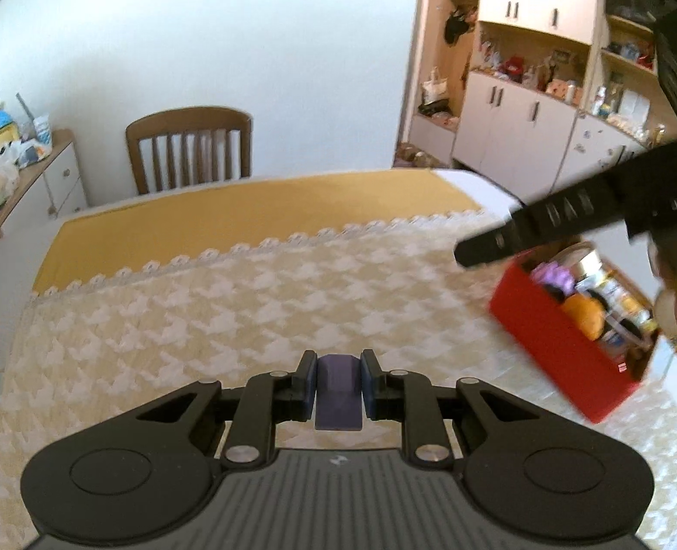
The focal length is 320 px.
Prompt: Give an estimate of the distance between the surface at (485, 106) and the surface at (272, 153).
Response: approx. 1825mm

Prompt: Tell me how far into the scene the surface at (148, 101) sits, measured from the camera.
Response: approx. 806mm

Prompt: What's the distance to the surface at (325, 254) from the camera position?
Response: approx. 359mm

